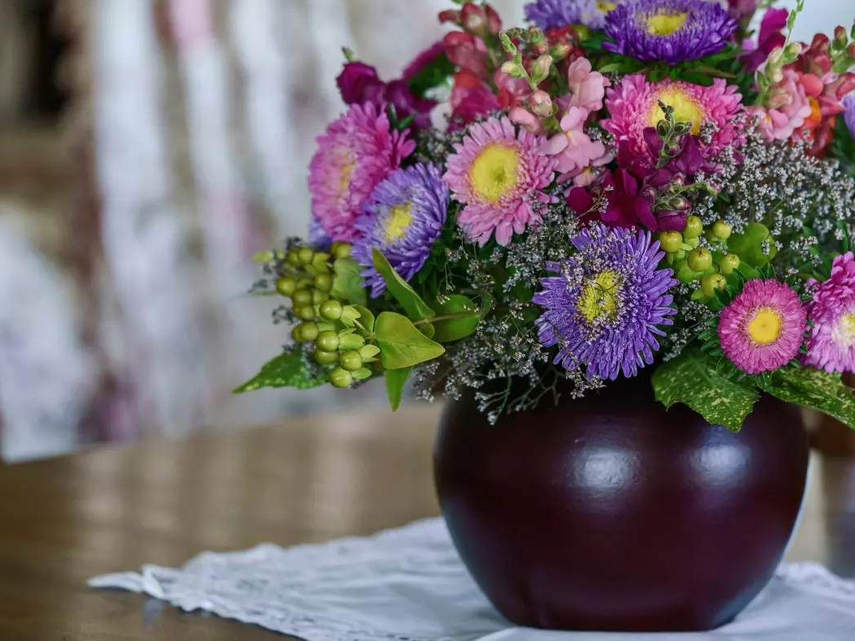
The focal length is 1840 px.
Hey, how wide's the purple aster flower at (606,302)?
Approximately 70 mm

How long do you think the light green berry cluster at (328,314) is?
Approximately 69 mm

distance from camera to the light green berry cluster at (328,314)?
Approximately 860 mm

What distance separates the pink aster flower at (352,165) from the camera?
Approximately 946 mm

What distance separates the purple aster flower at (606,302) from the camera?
Approximately 848 mm

